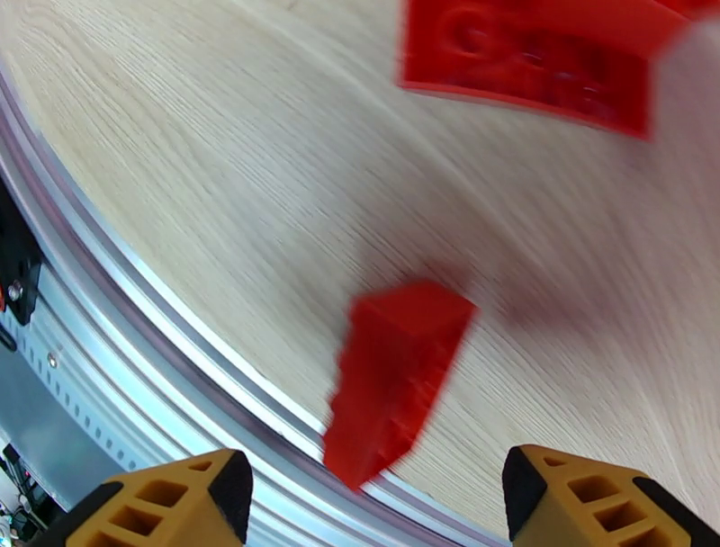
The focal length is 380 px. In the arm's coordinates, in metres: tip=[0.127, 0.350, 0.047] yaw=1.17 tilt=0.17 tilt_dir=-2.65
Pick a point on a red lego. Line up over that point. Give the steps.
Red lego: pixel (396, 378)
Going straight down, the gripper lands at: (385, 446)
Gap right in the image ≈ 0.002 m
Gap up in the image ≈ 0.025 m
Image right, in the arm's axes = (cos(yaw), sin(yaw)) = (cos(1.17), sin(1.17)) = (0.390, 0.921)
Image up, in the arm's axes = (-sin(yaw), cos(yaw)) = (-0.921, 0.390)
Move = gap right × image right + gap up × image up = 0.002 × (0.390, 0.921) + 0.025 × (-0.921, 0.390) = (-0.022, 0.012) m
Target = tip + move = (0.127, 0.350) + (-0.022, 0.012) = (0.105, 0.362) m
Distance to move = √((-0.022)² + 0.012²) = 0.025 m
Lined up before moving (within 0.02 m)? 0.025 ≥ 0.02, so no
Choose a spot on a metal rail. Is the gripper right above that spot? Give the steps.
Metal rail: pixel (90, 289)
Going straight down, the gripper lands at: (385, 446)
Gap right in the image ≈ -0.143 m
Gap up in the image ≈ 0.027 m
Image right, in the arm's axes = (cos(yaw), sin(yaw)) = (cos(1.17), sin(1.17)) = (0.390, 0.921)
Image up, in the arm's axes = (-sin(yaw), cos(yaw)) = (-0.921, 0.390)
Move = gap right × image right + gap up × image up = -0.143 × (0.390, 0.921) + 0.027 × (-0.921, 0.390) = (-0.081, -0.121) m
Target = tip + move = (0.127, 0.350) + (-0.081, -0.121) = (0.046, 0.229) m
Distance to move = √((-0.081)² + (-0.121)²) = 0.146 m
Lined up (within 0.02 m)? 0.146 ≥ 0.02, so no
